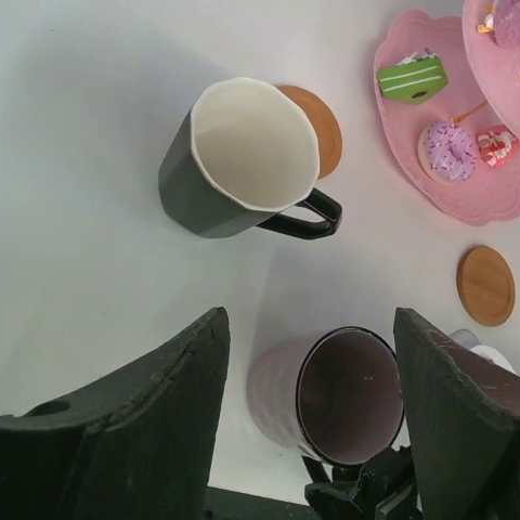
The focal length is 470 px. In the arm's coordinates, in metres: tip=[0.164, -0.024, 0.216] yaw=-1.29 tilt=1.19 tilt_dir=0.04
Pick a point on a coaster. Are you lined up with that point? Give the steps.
Coaster: at (484, 273)
Spot straight below the gripper: (158, 349)
Error right in the picture ≈ 0.343 m
Error up in the picture ≈ 0.090 m
Picture right, in the arm's axes = (cos(yaw), sin(yaw)) = (cos(-1.29), sin(-1.29)) = (0.277, -0.961)
Picture up, in the arm's axes = (-sin(yaw), cos(yaw)) = (0.961, 0.277)
Move = error right × picture right + error up × picture up = 0.343 × (0.277, -0.961) + 0.090 × (0.961, 0.277) = (0.182, -0.305) m
Goal = tip + move = (0.164, -0.024) + (0.182, -0.305) = (0.346, -0.329) m
Length of the move = √(0.182² + (-0.305)²) = 0.355 m
Lined up (within 0.02 m)? 0.355 ≥ 0.02, so no
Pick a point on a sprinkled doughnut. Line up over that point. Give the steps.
Sprinkled doughnut: at (446, 146)
Spot straight below the gripper: (158, 349)
Error right in the picture ≈ 0.265 m
Error up in the picture ≈ 0.210 m
Picture right, in the arm's axes = (cos(yaw), sin(yaw)) = (cos(-1.29), sin(-1.29)) = (0.277, -0.961)
Picture up, in the arm's axes = (-sin(yaw), cos(yaw)) = (0.961, 0.277)
Move = error right × picture right + error up × picture up = 0.265 × (0.277, -0.961) + 0.210 × (0.961, 0.277) = (0.275, -0.196) m
Goal = tip + move = (0.164, -0.024) + (0.275, -0.196) = (0.439, -0.220) m
Length of the move = √(0.275² + (-0.196)²) = 0.338 m
Lined up to begin with (within 0.02 m)? 0.338 ≥ 0.02, so no
